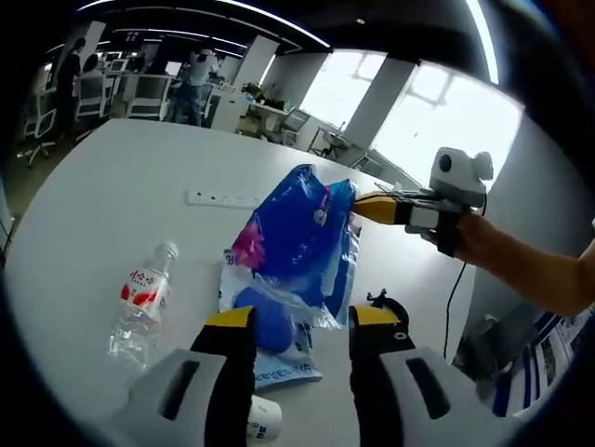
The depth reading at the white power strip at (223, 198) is 422 millimetres.
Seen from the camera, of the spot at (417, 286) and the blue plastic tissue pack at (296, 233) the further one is the spot at (417, 286).
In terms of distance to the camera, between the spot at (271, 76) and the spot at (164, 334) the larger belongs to the spot at (271, 76).
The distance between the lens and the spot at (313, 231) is 174 millimetres.
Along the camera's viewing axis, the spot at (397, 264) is 545 millimetres out.
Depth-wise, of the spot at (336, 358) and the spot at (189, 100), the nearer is the spot at (336, 358).
